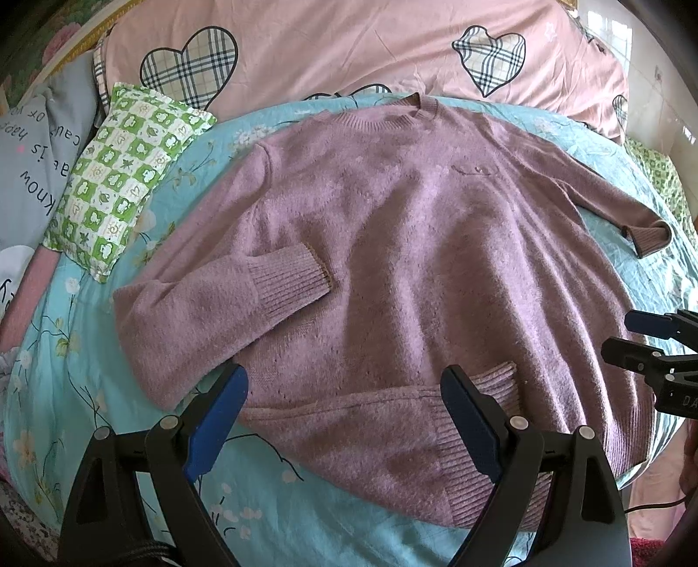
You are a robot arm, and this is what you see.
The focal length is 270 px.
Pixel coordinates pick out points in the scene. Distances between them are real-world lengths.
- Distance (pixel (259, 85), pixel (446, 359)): 51.0 cm.
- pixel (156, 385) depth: 18.4 cm.
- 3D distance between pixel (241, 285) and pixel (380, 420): 14.8 cm.
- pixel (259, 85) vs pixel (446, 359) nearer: Pixel (446, 359).
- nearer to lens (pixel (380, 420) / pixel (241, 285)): Pixel (380, 420).
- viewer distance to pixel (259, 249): 26.0 cm.
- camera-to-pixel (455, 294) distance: 21.6 cm.
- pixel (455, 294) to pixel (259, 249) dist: 19.1 cm.
